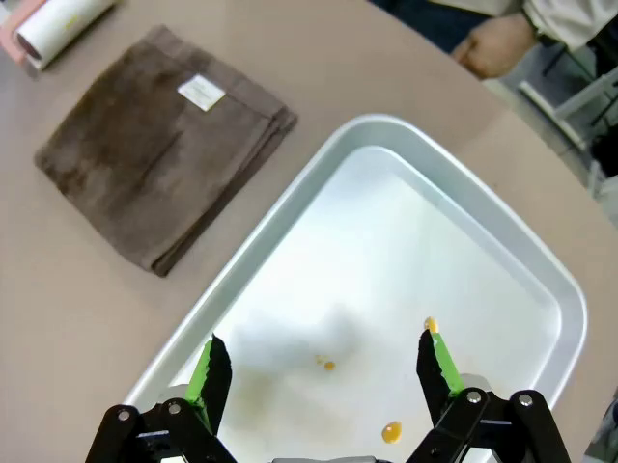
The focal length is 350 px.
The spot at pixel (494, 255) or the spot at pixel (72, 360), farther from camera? The spot at pixel (494, 255)
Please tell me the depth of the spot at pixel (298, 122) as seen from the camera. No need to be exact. About 11 in
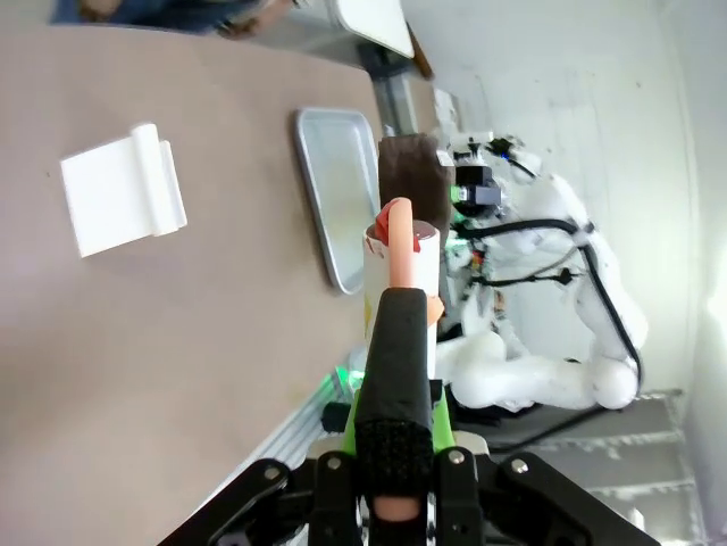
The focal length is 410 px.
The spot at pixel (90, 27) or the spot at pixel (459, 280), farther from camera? The spot at pixel (459, 280)
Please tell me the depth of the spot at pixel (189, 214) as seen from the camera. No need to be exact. About 19 in
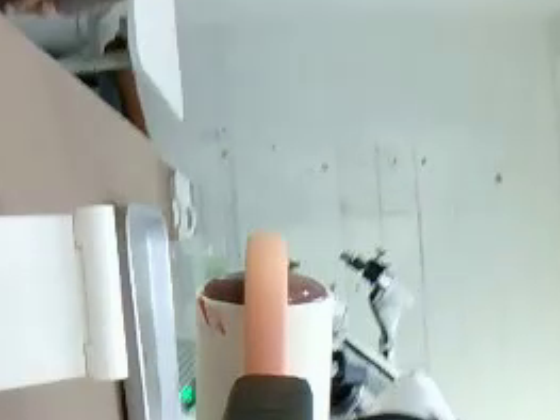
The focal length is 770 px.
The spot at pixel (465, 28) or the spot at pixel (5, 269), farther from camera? The spot at pixel (465, 28)
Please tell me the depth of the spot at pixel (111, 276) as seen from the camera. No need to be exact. About 18 in
